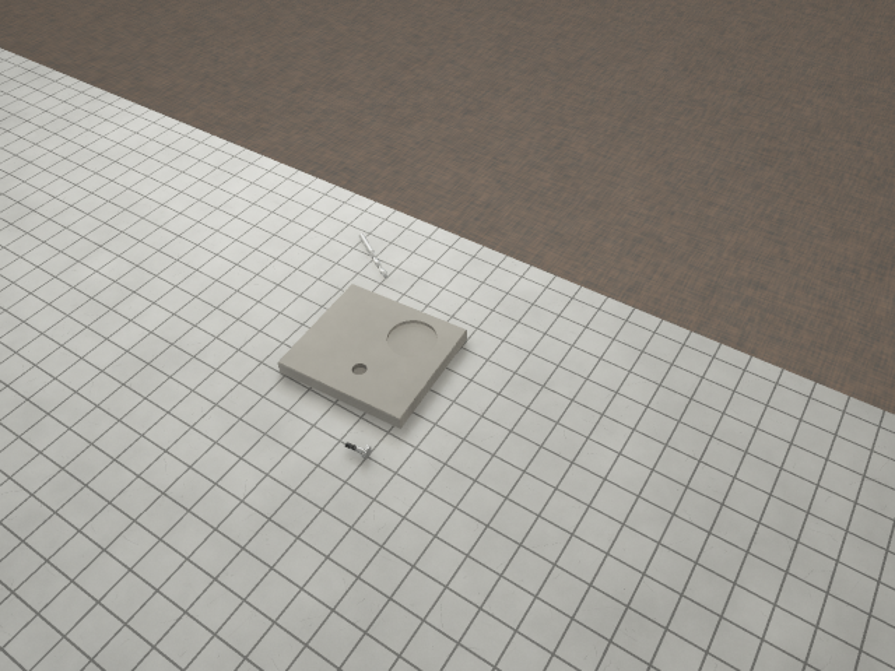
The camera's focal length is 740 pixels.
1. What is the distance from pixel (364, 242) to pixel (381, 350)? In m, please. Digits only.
0.14
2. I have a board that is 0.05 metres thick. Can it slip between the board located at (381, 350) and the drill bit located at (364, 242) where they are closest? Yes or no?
No.
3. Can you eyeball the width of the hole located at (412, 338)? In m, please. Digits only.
0.04
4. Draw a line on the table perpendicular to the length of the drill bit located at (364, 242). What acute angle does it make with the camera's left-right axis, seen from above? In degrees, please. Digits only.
25
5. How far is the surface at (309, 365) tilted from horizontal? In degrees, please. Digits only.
0
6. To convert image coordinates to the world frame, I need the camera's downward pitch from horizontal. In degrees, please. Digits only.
47
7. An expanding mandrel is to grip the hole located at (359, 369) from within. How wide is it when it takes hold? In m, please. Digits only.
0.01
